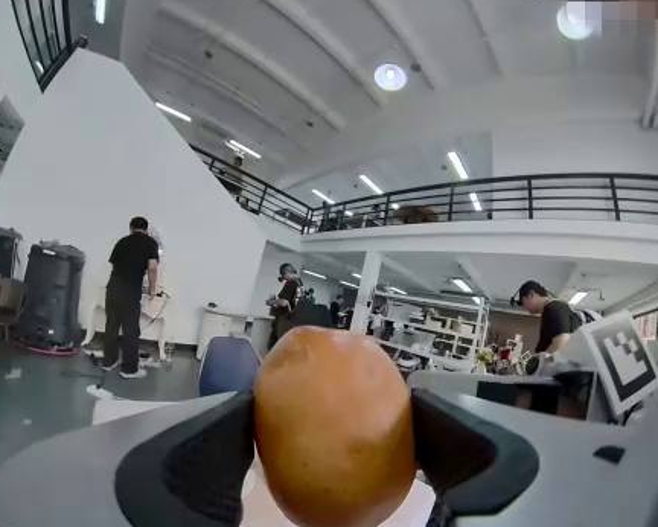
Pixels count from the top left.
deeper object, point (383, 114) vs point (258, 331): point (383, 114)
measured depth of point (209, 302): 2.9 m
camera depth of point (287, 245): 5.4 m
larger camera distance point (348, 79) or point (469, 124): point (348, 79)
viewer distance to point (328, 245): 5.0 m
